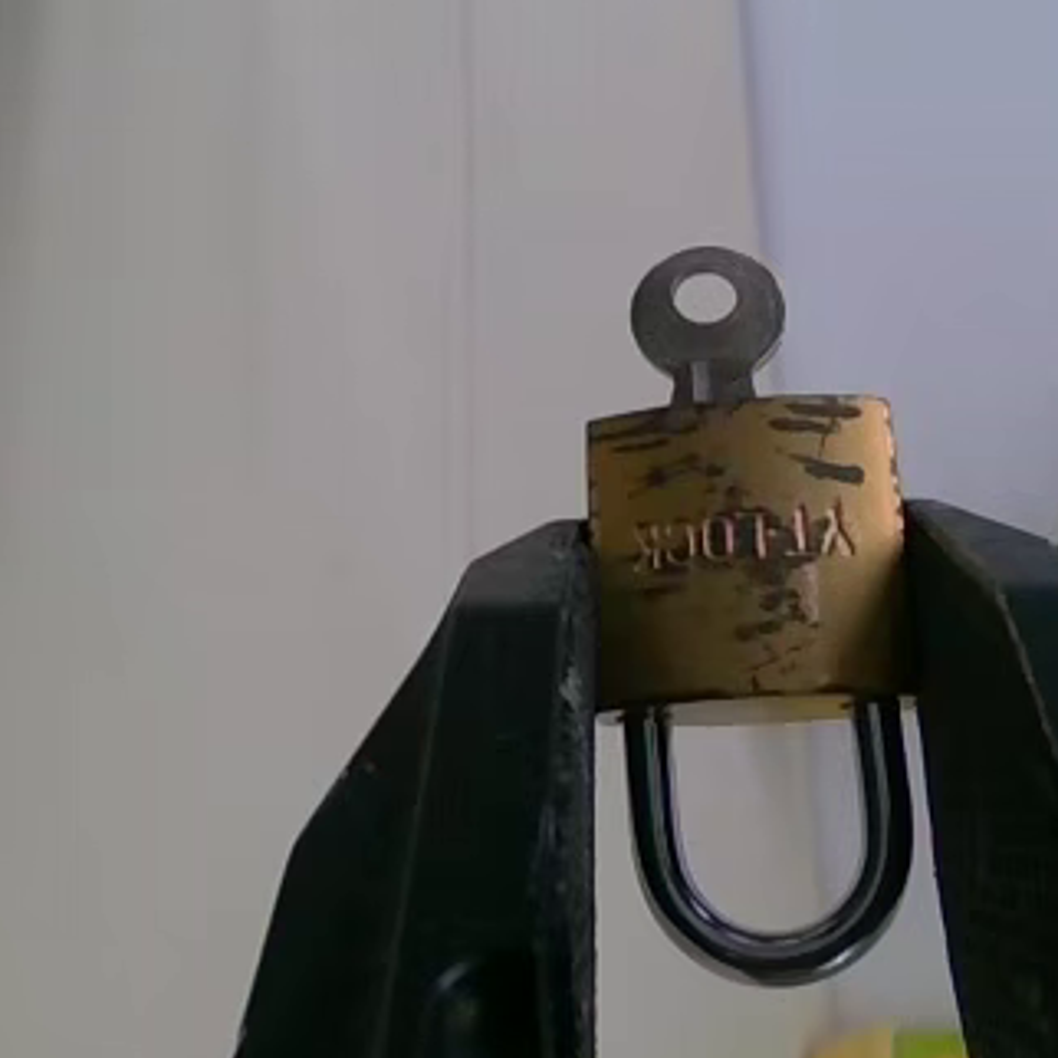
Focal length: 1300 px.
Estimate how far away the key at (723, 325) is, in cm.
11.2
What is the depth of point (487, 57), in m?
0.385
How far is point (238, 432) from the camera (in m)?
0.247
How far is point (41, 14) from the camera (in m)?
0.212
